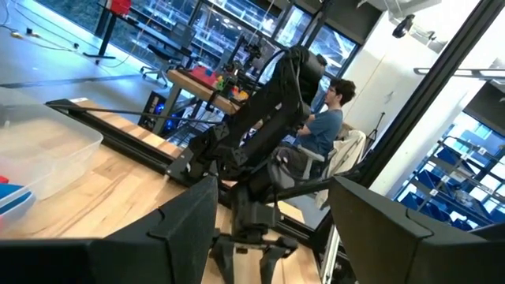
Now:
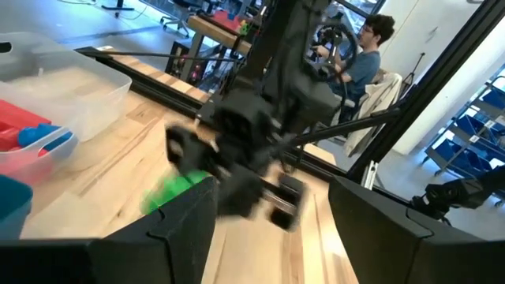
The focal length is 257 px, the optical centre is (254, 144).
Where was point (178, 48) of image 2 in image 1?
[155, 97]
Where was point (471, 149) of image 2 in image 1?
[432, 202]
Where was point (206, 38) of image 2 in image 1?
[183, 90]
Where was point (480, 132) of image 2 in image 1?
[438, 186]
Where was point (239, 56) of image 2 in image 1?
[215, 109]
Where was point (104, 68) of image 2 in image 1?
[75, 123]
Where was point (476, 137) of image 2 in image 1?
[436, 191]
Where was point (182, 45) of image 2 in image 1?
[159, 95]
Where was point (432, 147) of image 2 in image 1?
[398, 200]
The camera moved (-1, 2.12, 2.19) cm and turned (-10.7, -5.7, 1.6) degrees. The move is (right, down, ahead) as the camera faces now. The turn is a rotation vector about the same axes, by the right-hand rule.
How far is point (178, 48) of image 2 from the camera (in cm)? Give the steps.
Match in image 1: (155, 97)
Lens distortion: small
Corrected for the turn = (155, 97) rotated by (10.7, 5.7, -1.6) degrees = (177, 50)
Disparity in y = 50 - 48 = 2 px, too small to triangulate
Depth: about 236.8 cm
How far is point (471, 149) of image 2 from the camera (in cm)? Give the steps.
Match in image 1: (432, 202)
Lens distortion: small
Corrected for the turn = (432, 202) rotated by (10.7, 5.7, -1.6) degrees = (469, 150)
Disparity in x = 469 - 471 = -2 px, too small to triangulate
Depth: about 355.3 cm
